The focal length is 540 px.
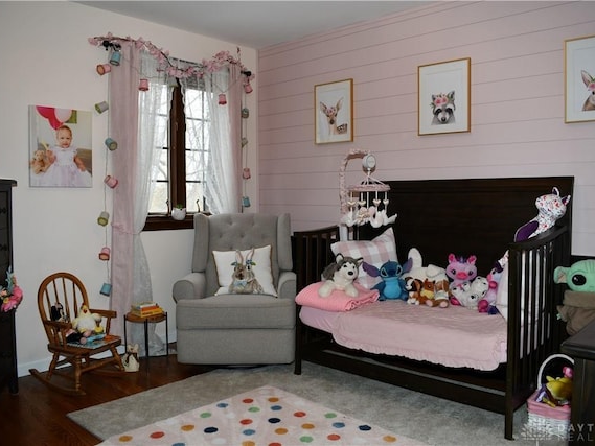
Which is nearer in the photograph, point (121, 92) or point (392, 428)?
point (392, 428)

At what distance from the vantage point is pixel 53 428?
266 centimetres

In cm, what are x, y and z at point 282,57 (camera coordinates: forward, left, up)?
(462, 12, 140)

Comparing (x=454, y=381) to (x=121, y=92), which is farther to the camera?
(x=121, y=92)

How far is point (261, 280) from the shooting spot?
3806 millimetres

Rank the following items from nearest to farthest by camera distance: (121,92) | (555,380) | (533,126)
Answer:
(555,380) → (533,126) → (121,92)

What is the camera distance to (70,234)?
12.0ft

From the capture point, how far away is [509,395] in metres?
2.48

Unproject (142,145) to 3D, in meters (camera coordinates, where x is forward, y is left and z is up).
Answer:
(3.96, 1.12, 0.56)

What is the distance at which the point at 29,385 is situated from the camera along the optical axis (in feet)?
10.7

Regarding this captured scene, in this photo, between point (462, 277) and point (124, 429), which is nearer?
point (124, 429)

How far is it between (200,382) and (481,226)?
6.54 ft

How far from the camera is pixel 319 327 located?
3266 mm

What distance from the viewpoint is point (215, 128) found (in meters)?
4.43

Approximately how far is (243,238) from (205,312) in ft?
2.83

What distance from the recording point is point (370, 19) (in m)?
3.99

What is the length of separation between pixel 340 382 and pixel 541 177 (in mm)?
1720

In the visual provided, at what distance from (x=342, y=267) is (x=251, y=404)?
0.95 metres

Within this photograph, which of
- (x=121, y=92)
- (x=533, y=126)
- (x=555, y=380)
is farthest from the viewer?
(x=121, y=92)

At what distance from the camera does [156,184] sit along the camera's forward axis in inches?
165

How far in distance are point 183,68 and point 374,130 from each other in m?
1.56

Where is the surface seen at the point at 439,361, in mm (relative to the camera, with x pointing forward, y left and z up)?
(2669, -700, -685)

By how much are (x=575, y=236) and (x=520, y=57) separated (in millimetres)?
1122
